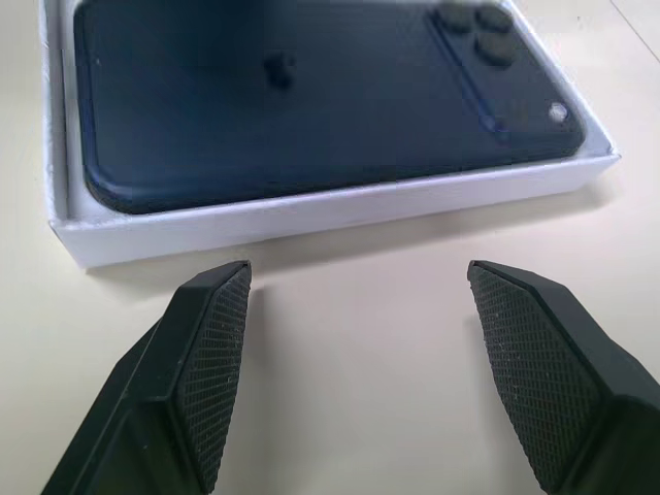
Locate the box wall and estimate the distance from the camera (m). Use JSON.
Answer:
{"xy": [309, 218], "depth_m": 0.114}

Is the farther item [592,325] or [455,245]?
[455,245]

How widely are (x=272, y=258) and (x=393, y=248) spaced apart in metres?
0.04

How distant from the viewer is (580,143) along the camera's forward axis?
14.3 cm

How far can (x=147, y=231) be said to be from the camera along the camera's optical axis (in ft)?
0.31

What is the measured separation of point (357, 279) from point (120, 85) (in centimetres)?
8.2

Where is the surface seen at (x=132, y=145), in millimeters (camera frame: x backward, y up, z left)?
(-97, 24, 46)

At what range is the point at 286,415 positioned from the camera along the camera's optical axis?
0.316 feet

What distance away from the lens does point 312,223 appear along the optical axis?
0.12 metres

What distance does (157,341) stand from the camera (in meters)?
0.06

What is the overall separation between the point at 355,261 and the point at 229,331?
0.170 ft

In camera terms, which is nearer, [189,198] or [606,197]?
[189,198]

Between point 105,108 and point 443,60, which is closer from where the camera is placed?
point 105,108

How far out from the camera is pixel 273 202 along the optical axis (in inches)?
4.01

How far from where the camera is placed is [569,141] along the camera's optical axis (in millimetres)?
140

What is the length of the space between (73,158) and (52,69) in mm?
28

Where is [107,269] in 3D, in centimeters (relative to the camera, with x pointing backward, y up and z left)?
(-10.4, -0.6, 5.6)

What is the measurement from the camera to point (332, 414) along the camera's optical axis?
99 millimetres
